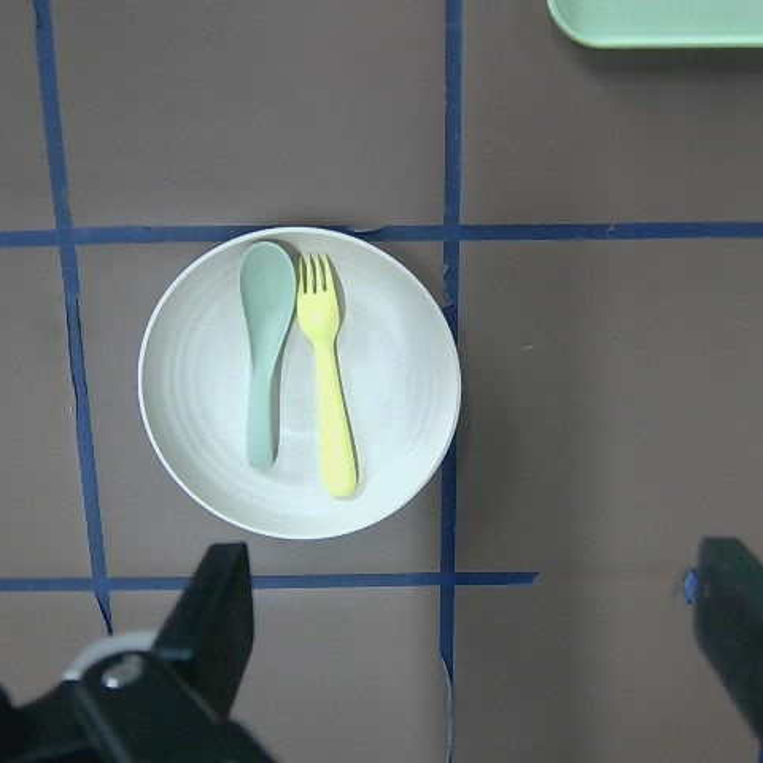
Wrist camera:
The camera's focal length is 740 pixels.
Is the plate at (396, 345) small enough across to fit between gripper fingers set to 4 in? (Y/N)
N.
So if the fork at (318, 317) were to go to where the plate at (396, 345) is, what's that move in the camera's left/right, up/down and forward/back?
Right: 1.8 in / down: 0.7 in / forward: 0.8 in.
